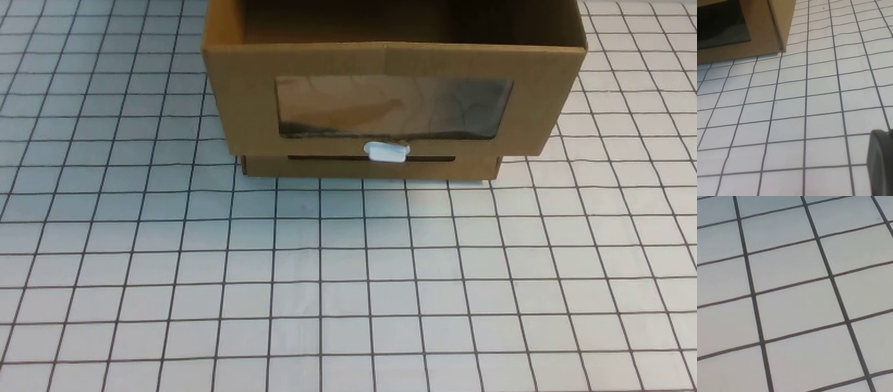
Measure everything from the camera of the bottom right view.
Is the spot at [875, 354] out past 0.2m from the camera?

yep

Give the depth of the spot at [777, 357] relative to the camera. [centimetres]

roughly 29.5cm

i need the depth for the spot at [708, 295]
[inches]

roughly 13.4in

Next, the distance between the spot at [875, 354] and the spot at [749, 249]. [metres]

roughly 0.127m

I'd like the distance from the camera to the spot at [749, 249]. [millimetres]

roughly 367mm

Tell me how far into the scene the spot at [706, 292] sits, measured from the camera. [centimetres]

roughly 34.3cm

